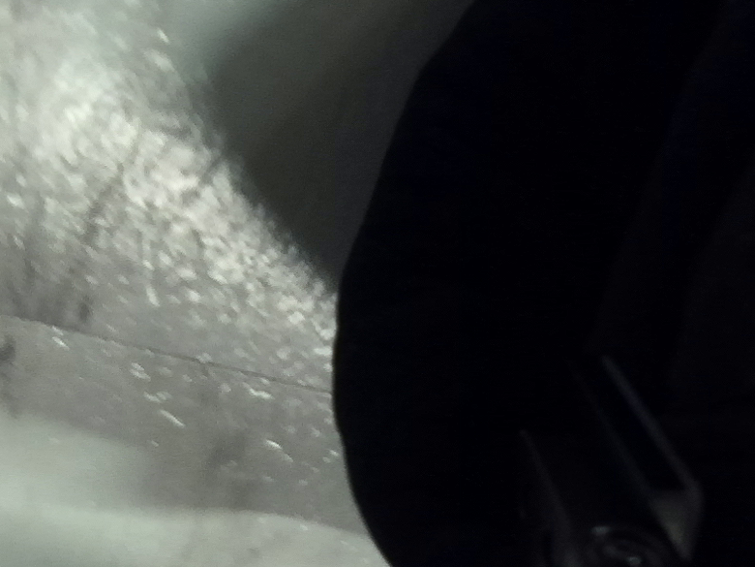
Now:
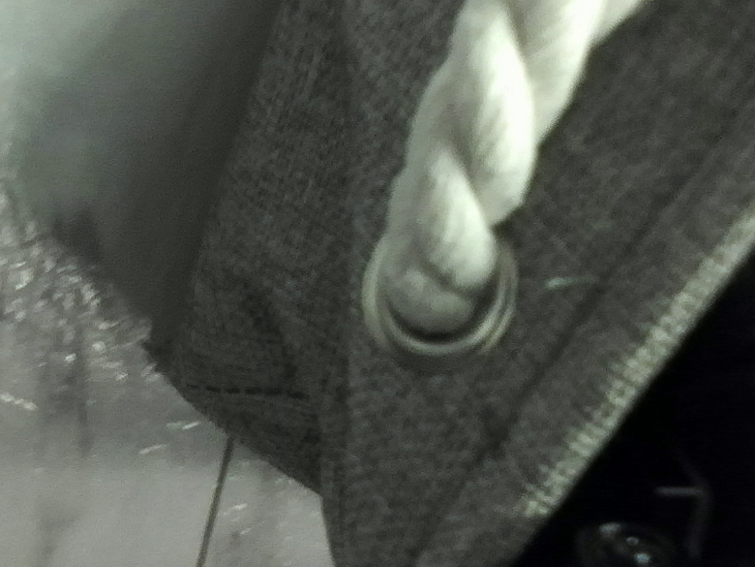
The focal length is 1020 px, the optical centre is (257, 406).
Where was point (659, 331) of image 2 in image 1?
moved
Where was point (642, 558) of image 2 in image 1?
on the gripper
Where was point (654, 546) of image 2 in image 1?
on the gripper
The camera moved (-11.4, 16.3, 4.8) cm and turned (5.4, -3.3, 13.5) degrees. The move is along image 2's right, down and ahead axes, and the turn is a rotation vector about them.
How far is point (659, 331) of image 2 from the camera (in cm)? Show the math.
Match in image 1: it moved, so can't triangulate
Depth ≈ 9.3 cm
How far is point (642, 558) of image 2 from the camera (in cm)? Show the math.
Match in image 1: it moves with the camera, so can't triangulate
Depth ≈ 11.1 cm
